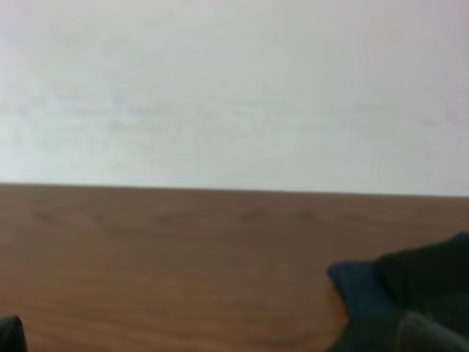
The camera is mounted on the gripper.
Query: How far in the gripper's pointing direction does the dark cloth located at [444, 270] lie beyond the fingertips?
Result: Approx. 26.0cm.
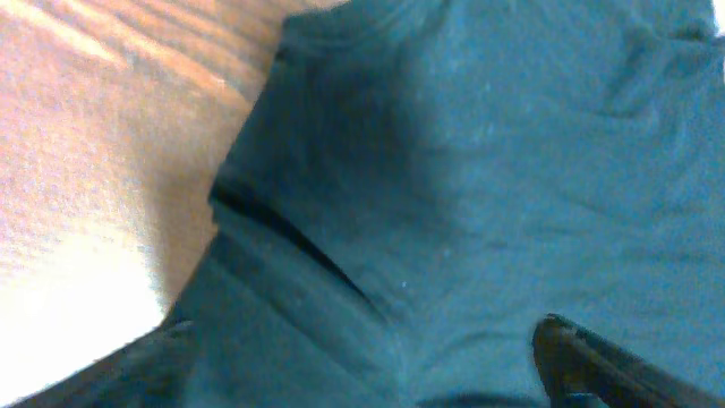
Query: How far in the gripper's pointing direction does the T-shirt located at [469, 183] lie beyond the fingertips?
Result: Approx. 13.0cm.
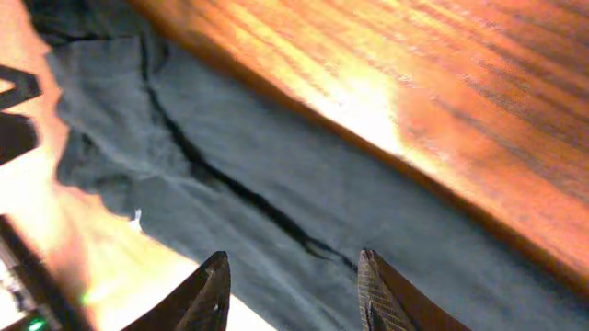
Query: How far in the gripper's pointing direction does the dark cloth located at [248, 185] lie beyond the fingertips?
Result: Approx. 8.8cm.
